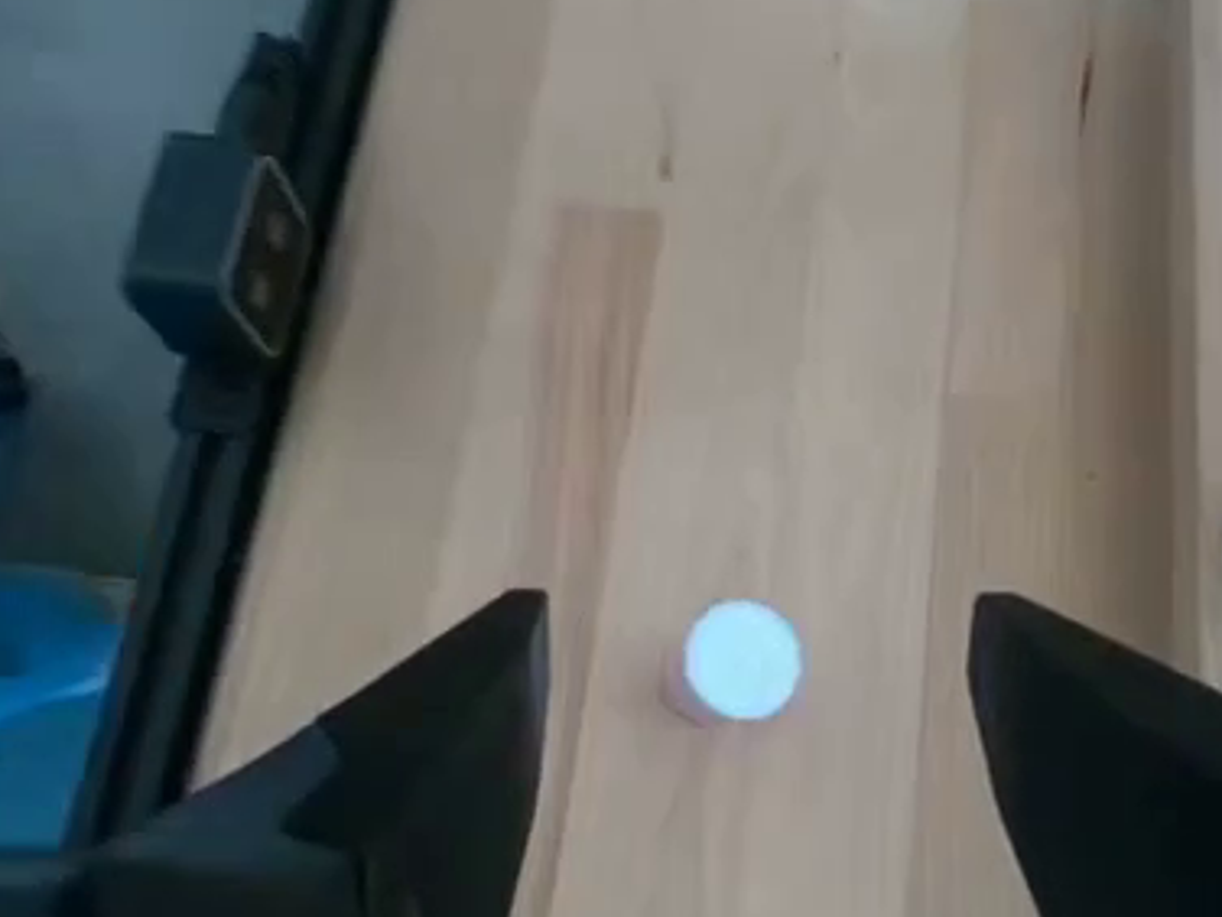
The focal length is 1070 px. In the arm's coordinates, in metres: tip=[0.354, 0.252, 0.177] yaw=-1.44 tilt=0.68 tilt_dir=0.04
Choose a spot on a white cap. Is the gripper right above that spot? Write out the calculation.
White cap: pixel (739, 674)
Spot straight below the gripper: (634, 769)
Error right in the picture: about 0.019 m
Error up in the picture: about 0.017 m
Picture right, in the arm's axes = (cos(yaw), sin(yaw)) = (cos(-1.44), sin(-1.44)) = (0.130, -0.991)
Picture up, in the arm's axes = (-sin(yaw), cos(yaw)) = (0.991, 0.130)
Move = error right * picture right + error up * picture up = 0.019 * (0.130, -0.991) + 0.017 * (0.991, 0.130) = (0.019, -0.017) m
Goal = tip + move = (0.354, 0.252) + (0.019, -0.017) = (0.373, 0.235) m
Distance to move = sqrt(0.019^2 + (-0.017)^2) = 0.025 m
Lined up (within 0.02 m)? 0.025 >= 0.02, so no
